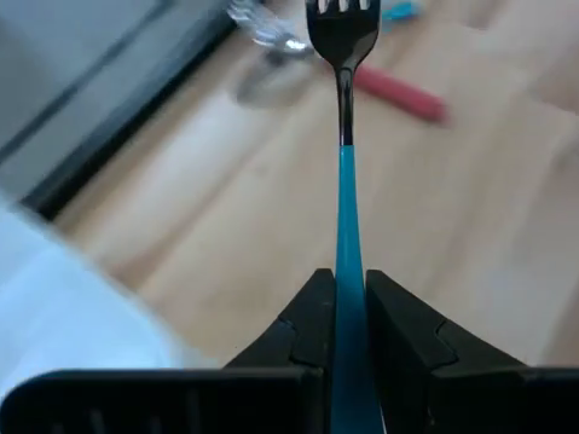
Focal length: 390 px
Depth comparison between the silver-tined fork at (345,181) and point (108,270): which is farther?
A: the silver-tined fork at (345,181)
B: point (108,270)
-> B
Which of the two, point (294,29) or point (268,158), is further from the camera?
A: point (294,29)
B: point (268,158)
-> A
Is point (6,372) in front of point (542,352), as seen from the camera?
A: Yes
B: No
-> B
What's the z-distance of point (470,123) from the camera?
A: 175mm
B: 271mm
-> B
